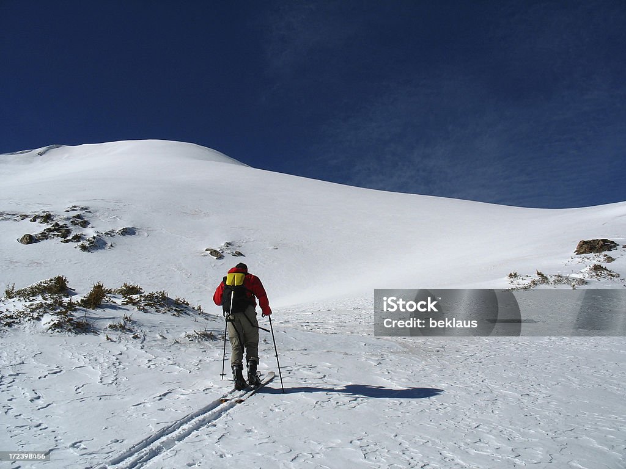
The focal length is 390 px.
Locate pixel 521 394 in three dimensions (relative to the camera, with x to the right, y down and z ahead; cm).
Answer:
(283, 218, 533)

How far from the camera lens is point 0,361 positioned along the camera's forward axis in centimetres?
552

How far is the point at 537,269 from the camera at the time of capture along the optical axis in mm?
17469

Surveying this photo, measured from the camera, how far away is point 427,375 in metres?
6.39

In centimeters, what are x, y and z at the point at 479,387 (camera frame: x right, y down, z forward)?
(241, 222, 567)

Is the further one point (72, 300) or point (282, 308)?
point (282, 308)

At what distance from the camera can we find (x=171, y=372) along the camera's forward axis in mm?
5906

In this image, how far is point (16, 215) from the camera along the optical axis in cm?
2472

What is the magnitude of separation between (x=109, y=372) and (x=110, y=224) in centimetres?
2281

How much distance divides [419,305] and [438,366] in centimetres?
708

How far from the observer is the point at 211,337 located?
820 cm

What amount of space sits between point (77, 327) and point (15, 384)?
231 cm

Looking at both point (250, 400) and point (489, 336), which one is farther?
point (489, 336)

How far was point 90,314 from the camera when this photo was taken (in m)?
7.87

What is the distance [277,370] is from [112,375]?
2.47 m

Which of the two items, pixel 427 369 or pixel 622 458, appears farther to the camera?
pixel 427 369

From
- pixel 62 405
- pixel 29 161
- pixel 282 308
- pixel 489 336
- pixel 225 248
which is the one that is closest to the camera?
pixel 62 405

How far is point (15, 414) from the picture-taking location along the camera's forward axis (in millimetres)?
4148

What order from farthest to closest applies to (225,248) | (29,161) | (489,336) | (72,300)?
(29,161), (225,248), (489,336), (72,300)

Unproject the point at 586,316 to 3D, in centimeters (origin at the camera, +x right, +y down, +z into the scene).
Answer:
(834, 251, 1193)

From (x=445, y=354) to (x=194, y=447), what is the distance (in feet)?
19.6

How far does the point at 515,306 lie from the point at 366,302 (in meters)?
5.40

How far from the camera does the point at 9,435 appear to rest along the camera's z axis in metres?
3.72
